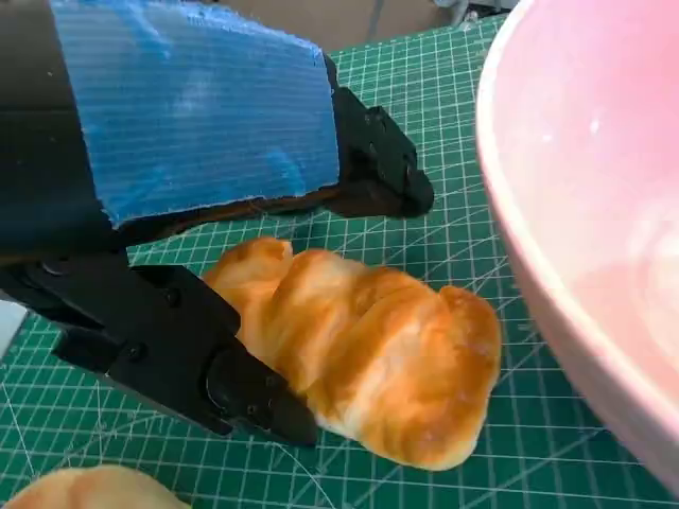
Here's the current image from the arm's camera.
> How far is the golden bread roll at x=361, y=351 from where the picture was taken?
Around 11.9 cm.
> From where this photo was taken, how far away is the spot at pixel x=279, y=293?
Around 13.8 cm.
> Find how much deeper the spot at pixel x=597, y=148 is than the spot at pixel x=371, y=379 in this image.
Around 2.7 cm.
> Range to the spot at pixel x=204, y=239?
Around 22.9 cm.
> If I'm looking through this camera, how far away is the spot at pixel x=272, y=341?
Around 13.2 cm.
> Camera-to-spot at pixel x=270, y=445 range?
Around 15.4 cm.
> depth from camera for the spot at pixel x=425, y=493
Around 13.2 cm.
